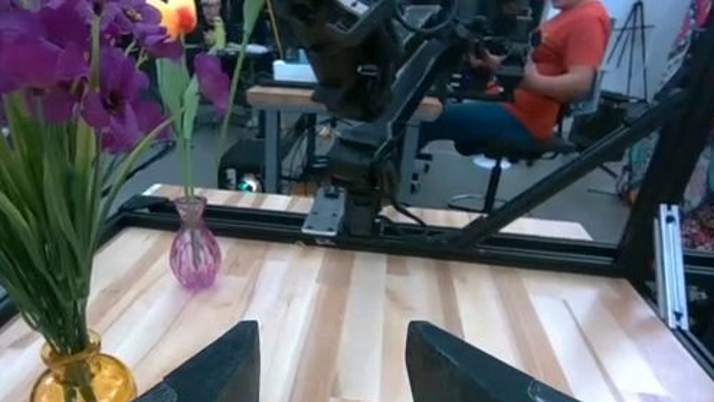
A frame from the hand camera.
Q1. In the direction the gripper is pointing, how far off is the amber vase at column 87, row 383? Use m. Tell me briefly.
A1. 0.147 meters more.

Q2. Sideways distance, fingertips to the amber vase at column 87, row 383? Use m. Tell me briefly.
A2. Close to 0.137 meters to the left.

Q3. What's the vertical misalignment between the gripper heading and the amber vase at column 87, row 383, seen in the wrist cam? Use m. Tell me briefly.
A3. Offset is 0.112 meters down.

